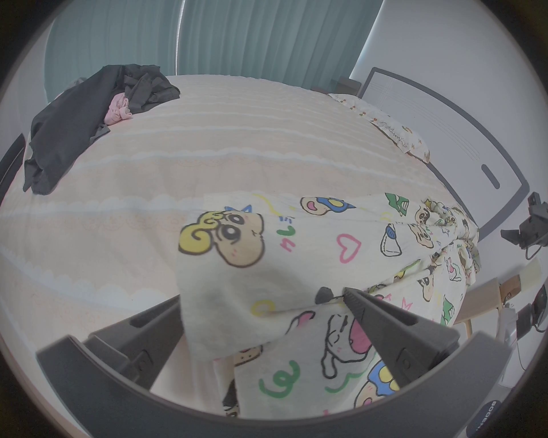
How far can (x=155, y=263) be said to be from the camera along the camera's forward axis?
0.263ft

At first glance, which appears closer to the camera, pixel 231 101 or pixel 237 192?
pixel 237 192

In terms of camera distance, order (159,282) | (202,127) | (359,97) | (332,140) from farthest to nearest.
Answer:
(359,97), (332,140), (202,127), (159,282)

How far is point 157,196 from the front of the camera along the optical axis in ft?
0.36

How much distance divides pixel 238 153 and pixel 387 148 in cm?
52.7

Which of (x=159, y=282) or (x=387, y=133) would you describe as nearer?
(x=159, y=282)

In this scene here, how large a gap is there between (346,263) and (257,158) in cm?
14.4

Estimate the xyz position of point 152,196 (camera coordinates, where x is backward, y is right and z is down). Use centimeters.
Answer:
(-10.8, -10.7, -2.0)

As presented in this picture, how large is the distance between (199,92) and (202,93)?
3.5 cm

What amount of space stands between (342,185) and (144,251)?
8.54 inches

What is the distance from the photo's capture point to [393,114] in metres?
0.78

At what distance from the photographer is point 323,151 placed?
22.5cm

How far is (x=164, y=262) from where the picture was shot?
8.2 centimetres

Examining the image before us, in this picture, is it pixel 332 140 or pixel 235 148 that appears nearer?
pixel 235 148

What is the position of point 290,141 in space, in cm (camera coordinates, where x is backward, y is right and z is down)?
(-21.5, 2.7, -12.1)

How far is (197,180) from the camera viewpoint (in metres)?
0.13

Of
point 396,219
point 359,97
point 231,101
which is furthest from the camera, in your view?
point 359,97

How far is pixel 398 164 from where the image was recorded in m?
0.34

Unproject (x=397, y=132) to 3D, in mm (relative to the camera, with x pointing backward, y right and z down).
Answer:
(-521, 607, -421)

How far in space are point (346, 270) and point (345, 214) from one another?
52 mm

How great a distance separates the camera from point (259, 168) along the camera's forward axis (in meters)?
0.16

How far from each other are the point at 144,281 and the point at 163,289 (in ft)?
0.05

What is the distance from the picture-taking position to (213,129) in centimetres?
19.4
